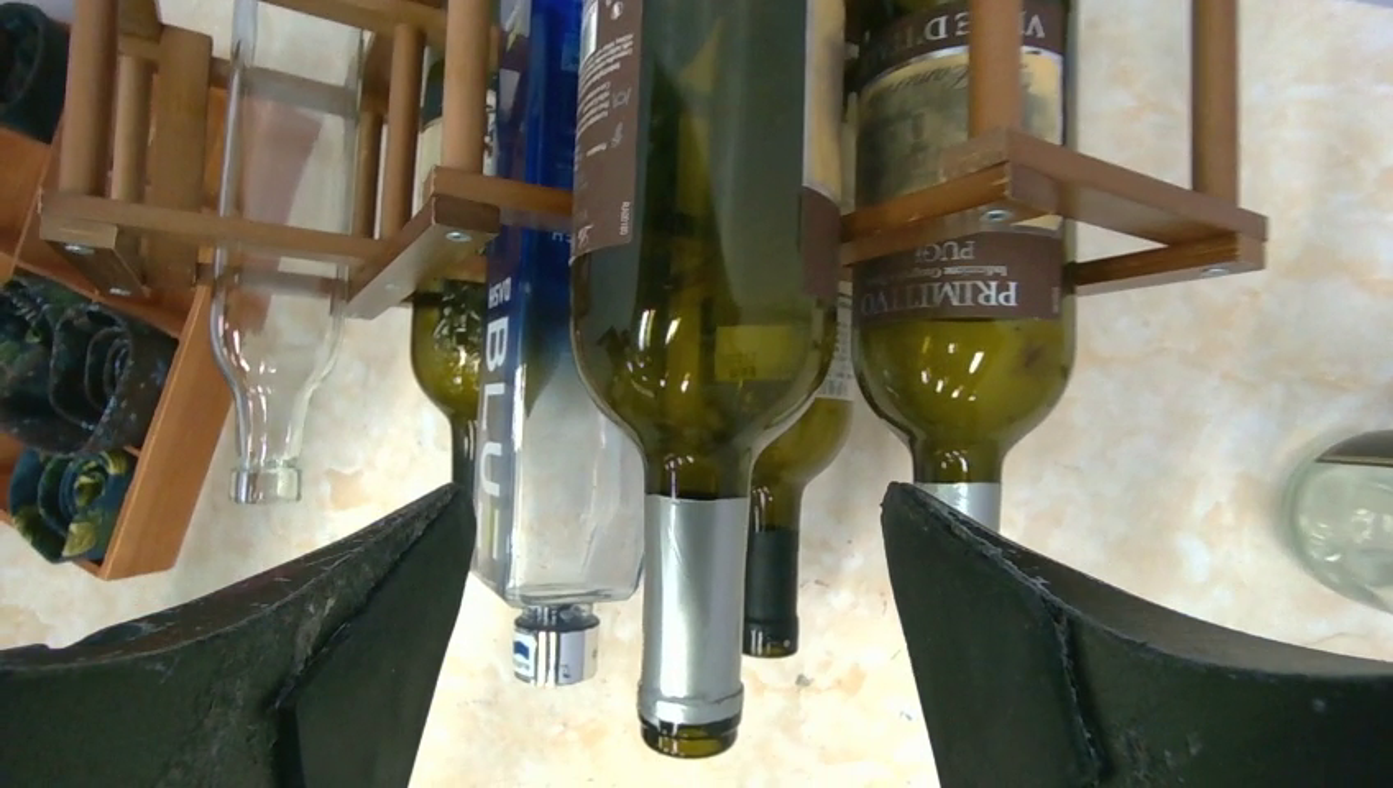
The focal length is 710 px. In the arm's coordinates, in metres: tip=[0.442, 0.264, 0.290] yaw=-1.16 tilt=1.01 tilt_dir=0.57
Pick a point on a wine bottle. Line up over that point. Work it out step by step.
Wine bottle: at (800, 455)
Spot straight below the gripper: (714, 494)
Gap right in the image ≈ 0.010 m
Gap up in the image ≈ 0.015 m
Image right, in the arm's axes = (cos(yaw), sin(yaw)) = (cos(-1.16), sin(-1.16)) = (0.399, -0.917)
Image up, in the arm's axes = (-sin(yaw), cos(yaw)) = (0.917, 0.399)
Move = gap right × image right + gap up × image up = 0.010 × (0.399, -0.917) + 0.015 × (0.917, 0.399) = (0.018, -0.003) m
Target = tip + move = (0.442, 0.264) + (0.018, -0.003) = (0.460, 0.261) m
Distance to move = √(0.018² + (-0.003)²) = 0.018 m
Already lined up (within 0.02 m)? 0.018 < 0.02, so yes
